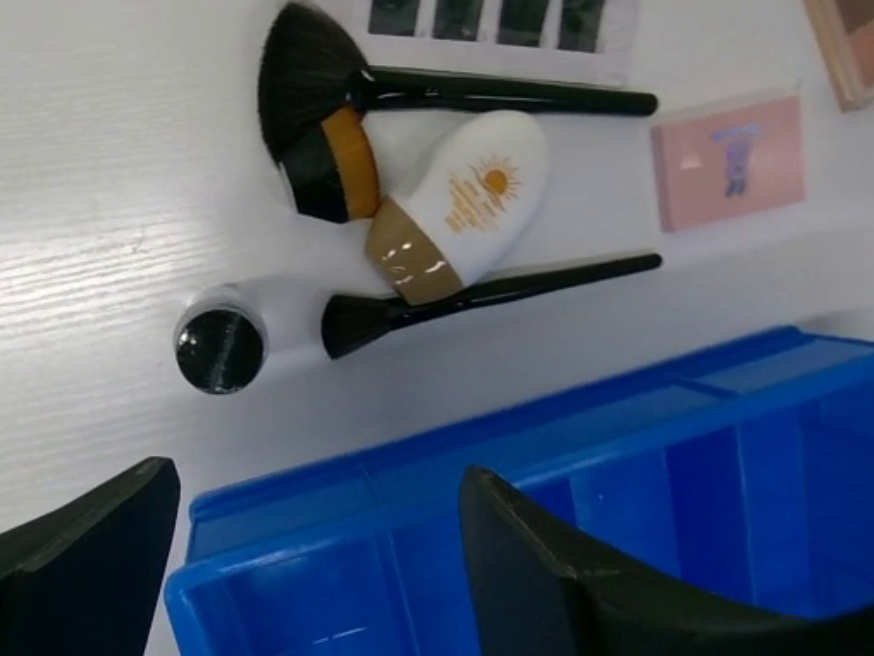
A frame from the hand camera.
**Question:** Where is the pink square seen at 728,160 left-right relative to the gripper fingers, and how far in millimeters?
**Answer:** 194mm right

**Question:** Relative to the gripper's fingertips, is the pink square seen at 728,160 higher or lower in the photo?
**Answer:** higher

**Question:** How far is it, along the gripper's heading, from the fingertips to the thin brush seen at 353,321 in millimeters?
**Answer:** about 146mm

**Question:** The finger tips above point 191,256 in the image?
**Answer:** no

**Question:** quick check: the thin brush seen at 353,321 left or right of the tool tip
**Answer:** right

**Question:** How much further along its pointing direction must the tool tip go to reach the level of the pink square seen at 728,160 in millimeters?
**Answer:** about 217mm

